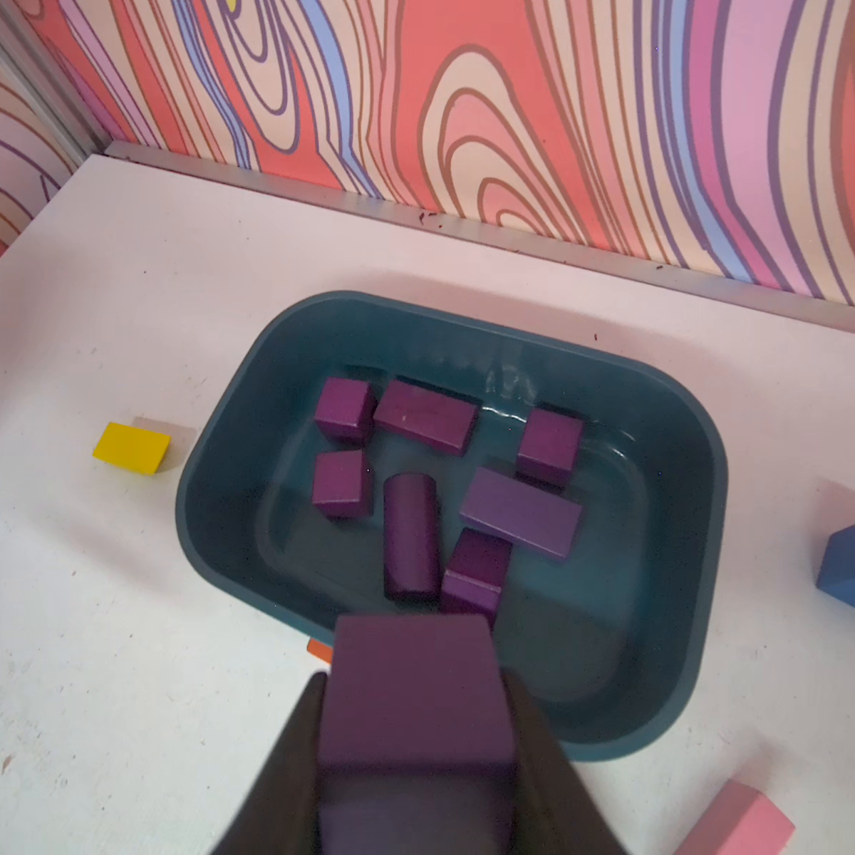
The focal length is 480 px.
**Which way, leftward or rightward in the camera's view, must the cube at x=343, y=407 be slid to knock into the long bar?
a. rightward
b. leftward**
a

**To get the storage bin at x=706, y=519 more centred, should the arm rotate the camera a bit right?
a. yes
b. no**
a

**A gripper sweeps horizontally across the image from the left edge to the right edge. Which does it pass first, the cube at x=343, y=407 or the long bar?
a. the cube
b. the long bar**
a

